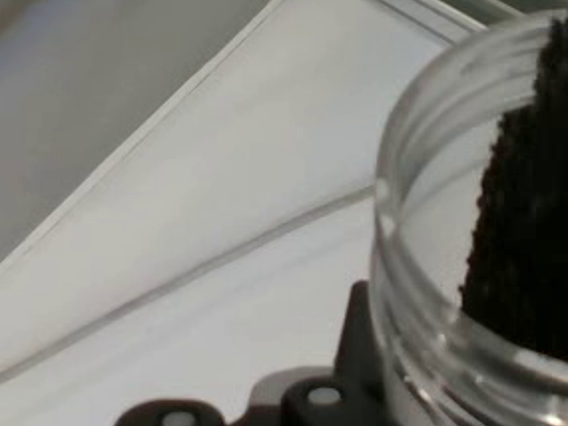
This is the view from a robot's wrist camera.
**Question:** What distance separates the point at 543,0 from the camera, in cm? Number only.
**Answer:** 70.8

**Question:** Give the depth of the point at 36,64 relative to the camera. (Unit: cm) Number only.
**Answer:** 104.2

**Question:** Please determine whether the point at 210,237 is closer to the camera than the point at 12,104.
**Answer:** Yes

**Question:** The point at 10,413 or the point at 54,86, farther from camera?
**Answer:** point at 54,86

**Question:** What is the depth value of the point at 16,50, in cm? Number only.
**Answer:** 106.5

